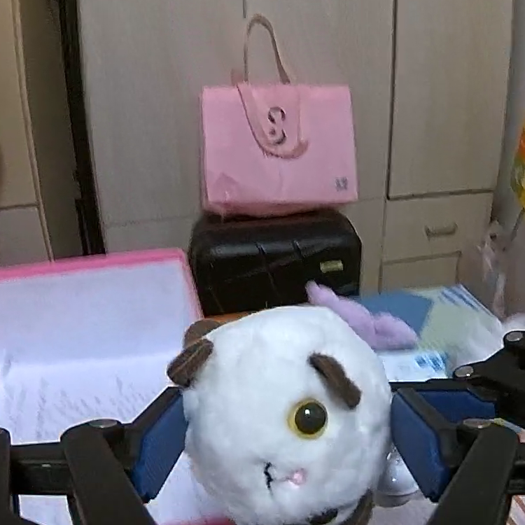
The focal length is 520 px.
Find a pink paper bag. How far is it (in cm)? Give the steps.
Position in the image: (279, 146)
Edge pixels: (202, 116), (351, 114)
Apparent size = √((351 - 202)² + (116 - 114)²) = 149 px
Actual size ≈ 30.8 cm
Distance from the camera = focal length × actual size / apparent size = 520 × 30.8 / 149 = 107.5 cm
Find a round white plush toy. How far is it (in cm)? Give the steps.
Position in the image: (287, 395)
Edge pixels: (263, 310), (310, 521)
Apparent size = √((310 - 263)² + (521 - 310)²) = 216 px
Actual size ≈ 6.2 cm
Distance from the camera = focal length × actual size / apparent size = 520 × 6.2 / 216 = 14.9 cm
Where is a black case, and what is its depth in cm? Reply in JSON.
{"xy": [248, 263], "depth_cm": 102.8}
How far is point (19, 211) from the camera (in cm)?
118.3
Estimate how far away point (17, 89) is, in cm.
104.1
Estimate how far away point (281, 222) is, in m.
1.088
